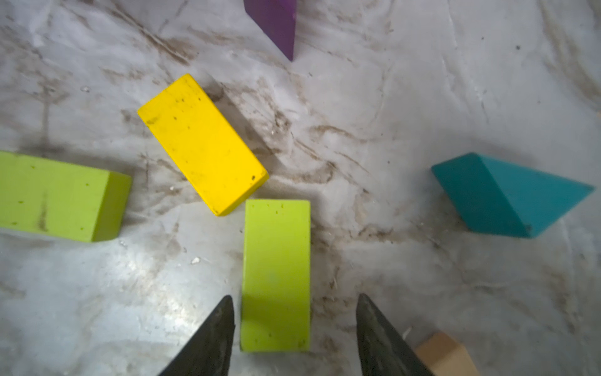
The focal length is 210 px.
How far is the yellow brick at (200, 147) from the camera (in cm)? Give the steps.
Physical size ≈ 2.9 cm
Edges: (177, 166), (230, 125)
Size in the image = √((230 - 177)² + (166 - 125)²) = 67 px
Distance = focal length × physical size / size in the image = 210 × 2.9 / 67 = 9.1 cm
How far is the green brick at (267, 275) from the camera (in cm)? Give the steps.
Physical size ≈ 2.9 cm
Edges: (242, 275), (309, 276)
Size in the image = √((309 - 242)² + (276 - 275)²) = 67 px
Distance = focal length × physical size / size in the image = 210 × 2.9 / 67 = 9.1 cm
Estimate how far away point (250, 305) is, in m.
0.089
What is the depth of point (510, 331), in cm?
11.1
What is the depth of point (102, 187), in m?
0.091
